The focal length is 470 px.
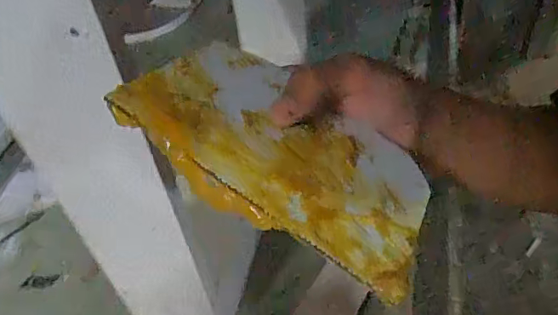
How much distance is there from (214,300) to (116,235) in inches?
5.29

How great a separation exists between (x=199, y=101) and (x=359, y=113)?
9.9cm

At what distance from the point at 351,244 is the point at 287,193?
3.6cm

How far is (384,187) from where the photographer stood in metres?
0.251

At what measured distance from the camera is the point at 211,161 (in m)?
0.210

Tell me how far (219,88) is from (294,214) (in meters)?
0.087

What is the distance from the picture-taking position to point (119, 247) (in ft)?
1.642

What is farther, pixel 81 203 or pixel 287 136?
pixel 81 203

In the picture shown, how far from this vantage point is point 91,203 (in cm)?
45.8

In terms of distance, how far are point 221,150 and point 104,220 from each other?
30.4 cm

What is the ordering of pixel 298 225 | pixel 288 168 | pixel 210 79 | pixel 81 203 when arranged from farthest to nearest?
1. pixel 81 203
2. pixel 210 79
3. pixel 288 168
4. pixel 298 225

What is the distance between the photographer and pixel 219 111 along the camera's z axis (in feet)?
0.792

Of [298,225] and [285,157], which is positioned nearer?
[298,225]

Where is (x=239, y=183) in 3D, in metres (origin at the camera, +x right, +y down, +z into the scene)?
(-0.017, 0.011, 0.207)

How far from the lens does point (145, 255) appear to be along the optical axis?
1.667ft

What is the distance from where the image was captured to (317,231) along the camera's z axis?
0.206m

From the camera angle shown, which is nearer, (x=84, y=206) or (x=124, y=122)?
(x=124, y=122)

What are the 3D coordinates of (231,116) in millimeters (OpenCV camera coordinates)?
(-24, -21, 243)

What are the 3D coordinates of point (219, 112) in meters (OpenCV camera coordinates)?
(-0.030, -0.023, 0.240)

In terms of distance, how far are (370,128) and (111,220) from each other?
297 mm

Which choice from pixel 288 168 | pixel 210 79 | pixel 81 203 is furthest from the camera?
pixel 81 203

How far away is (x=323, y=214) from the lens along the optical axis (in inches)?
8.46

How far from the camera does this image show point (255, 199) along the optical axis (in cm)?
20.4
